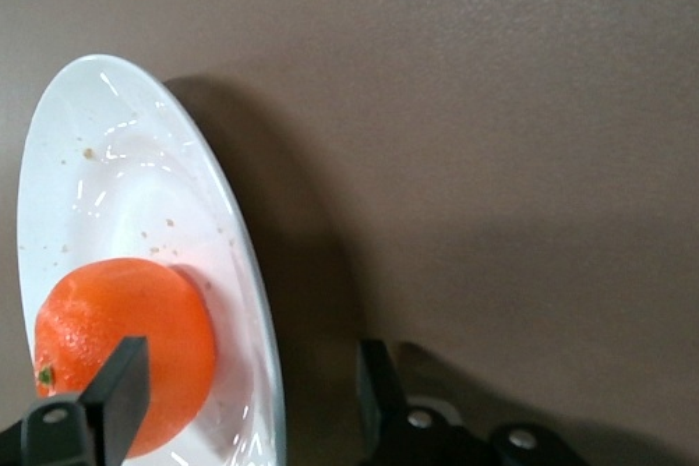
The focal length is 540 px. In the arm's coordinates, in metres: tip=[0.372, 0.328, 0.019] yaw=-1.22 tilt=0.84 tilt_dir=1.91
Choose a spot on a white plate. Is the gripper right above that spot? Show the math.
White plate: at (106, 182)
Spot straight below the gripper: (316, 339)
Offset right in the image ≈ -0.128 m
Offset up in the image ≈ 0.044 m
Image right, in the arm's axes = (cos(yaw), sin(yaw)) = (cos(-1.22), sin(-1.22)) = (0.344, -0.939)
Image up, in the arm's axes = (-sin(yaw), cos(yaw)) = (0.939, 0.344)
Move = offset right × image right + offset up × image up = -0.128 × (0.344, -0.939) + 0.044 × (0.939, 0.344) = (-0.003, 0.135) m
New position = tip + move = (0.372, 0.328) + (-0.003, 0.135) = (0.369, 0.463) m
Length of the move = √((-0.003)² + 0.135²) = 0.135 m
Lined up (within 0.02 m)? 0.135 ≥ 0.02, so no
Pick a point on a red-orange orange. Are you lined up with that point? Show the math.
Red-orange orange: at (151, 303)
Spot straight below the gripper: (316, 339)
Offset right in the image ≈ -0.053 m
Offset up in the image ≈ 0.008 m
Image right, in the arm's axes = (cos(yaw), sin(yaw)) = (cos(-1.22), sin(-1.22)) = (0.344, -0.939)
Image up, in the arm's axes = (-sin(yaw), cos(yaw)) = (0.939, 0.344)
Move = offset right × image right + offset up × image up = -0.053 × (0.344, -0.939) + 0.008 × (0.939, 0.344) = (-0.011, 0.053) m
New position = tip + move = (0.372, 0.328) + (-0.011, 0.053) = (0.361, 0.381) m
Length of the move = √((-0.011)² + 0.053²) = 0.054 m
Lined up (within 0.02 m)? 0.054 ≥ 0.02, so no
